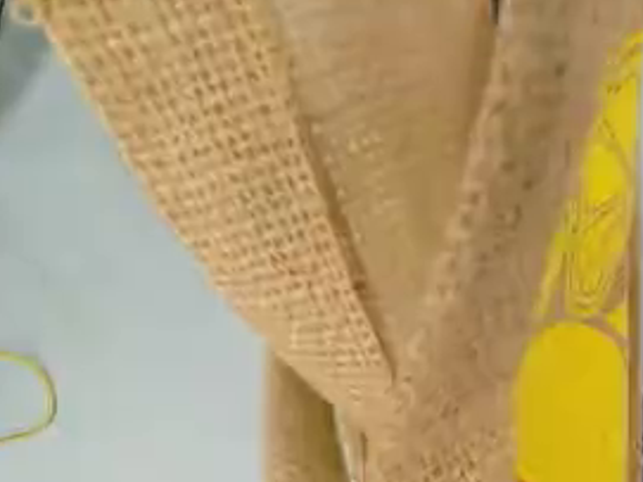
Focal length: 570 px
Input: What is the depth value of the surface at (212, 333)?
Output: 1.20 meters.
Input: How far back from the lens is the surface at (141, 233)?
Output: 1.22 meters.
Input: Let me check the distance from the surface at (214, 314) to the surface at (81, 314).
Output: 0.28 meters.
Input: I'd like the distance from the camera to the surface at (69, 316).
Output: 1.30 meters.
